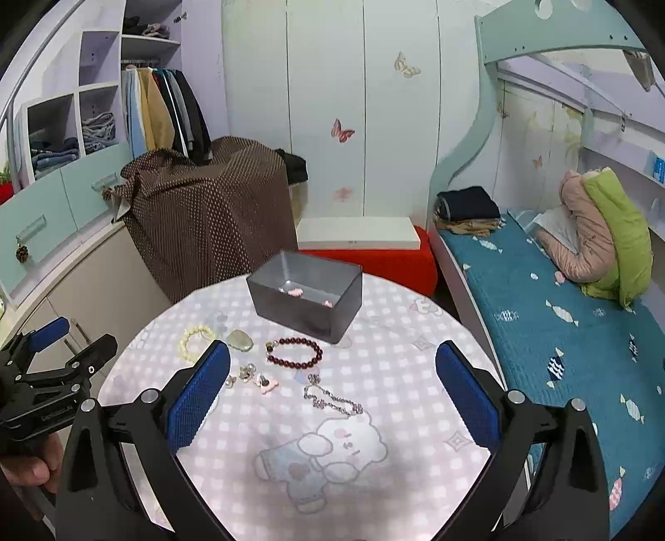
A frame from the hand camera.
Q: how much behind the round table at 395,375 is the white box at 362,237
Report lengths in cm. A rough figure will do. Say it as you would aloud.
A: Ninety-five centimetres.
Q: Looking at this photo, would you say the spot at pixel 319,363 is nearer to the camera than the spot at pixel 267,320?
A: Yes.
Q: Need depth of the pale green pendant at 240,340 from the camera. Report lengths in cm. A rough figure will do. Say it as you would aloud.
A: Thirty-three centimetres.
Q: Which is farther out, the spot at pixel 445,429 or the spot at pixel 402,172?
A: The spot at pixel 402,172.
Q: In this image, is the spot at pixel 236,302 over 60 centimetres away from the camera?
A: No.
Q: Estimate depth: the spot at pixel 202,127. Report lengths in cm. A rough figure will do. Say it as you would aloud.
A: One hundred six centimetres.
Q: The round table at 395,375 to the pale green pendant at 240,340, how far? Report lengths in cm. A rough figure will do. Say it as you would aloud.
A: Twenty-one centimetres.
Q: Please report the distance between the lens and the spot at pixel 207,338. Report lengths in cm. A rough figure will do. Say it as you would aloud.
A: Thirty-five centimetres.
